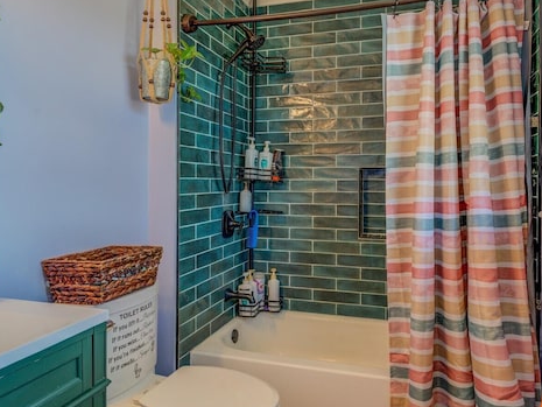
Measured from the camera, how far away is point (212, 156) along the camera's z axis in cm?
227

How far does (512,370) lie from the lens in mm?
1411

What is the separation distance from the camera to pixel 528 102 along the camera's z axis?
148 centimetres

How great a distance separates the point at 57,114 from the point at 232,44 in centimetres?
139

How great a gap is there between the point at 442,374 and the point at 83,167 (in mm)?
1812

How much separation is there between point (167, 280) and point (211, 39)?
143 cm

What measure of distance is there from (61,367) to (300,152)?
198cm

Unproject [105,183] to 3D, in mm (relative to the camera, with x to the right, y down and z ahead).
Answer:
(-729, -89, 1671)

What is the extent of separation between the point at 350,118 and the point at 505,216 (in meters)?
1.27

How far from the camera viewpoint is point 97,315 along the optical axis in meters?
1.07

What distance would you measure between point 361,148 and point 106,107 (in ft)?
5.16

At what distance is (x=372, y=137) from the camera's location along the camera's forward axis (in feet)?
8.04

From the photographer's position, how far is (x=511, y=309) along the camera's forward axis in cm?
149

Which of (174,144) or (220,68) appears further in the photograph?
(220,68)

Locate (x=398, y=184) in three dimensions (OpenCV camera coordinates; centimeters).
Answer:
(59, -9, 168)

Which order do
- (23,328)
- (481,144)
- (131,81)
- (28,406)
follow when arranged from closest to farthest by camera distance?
(28,406) → (23,328) → (481,144) → (131,81)

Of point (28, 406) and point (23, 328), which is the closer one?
point (28, 406)

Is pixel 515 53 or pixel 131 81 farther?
pixel 131 81

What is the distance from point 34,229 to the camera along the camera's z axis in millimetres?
1374

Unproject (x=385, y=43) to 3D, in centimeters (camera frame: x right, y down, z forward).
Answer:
(54, -75, 170)

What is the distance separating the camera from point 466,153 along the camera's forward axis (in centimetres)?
156

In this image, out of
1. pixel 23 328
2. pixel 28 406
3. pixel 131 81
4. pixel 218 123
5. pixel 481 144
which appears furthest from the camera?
pixel 218 123

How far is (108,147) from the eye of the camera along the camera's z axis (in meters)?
1.68
